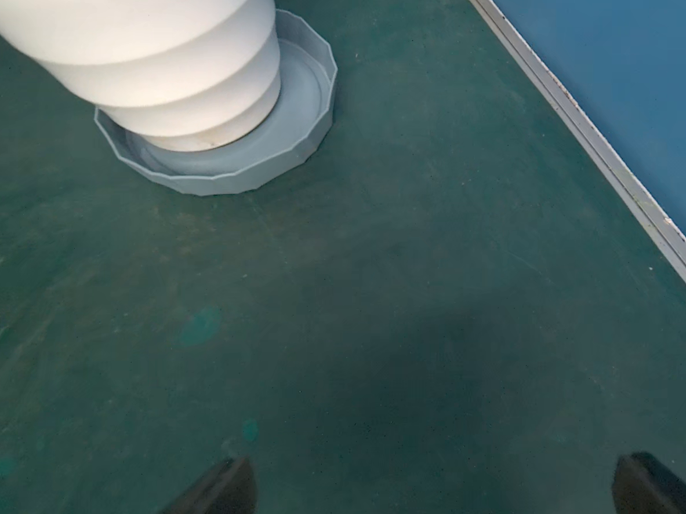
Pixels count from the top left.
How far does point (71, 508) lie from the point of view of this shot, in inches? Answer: Approximately 7.2 in
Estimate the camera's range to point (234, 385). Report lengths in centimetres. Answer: Approximately 19.7 cm
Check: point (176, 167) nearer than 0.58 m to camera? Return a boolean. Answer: True
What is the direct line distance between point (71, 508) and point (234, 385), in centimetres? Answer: Approximately 7.2 cm
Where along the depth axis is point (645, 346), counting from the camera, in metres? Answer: Approximately 0.175 m
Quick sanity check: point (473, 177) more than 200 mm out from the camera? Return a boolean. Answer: True
